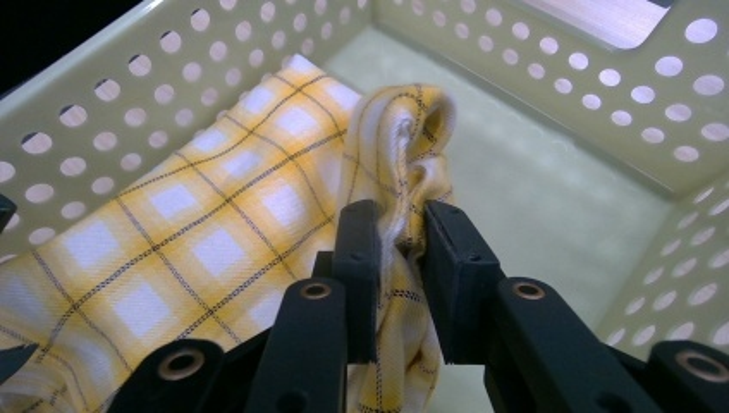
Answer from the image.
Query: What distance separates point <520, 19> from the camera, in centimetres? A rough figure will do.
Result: 17
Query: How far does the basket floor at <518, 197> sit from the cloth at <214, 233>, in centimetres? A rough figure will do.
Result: 14
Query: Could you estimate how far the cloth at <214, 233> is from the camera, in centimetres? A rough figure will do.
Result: 13
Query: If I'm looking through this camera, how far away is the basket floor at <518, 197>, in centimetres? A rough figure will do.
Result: 18
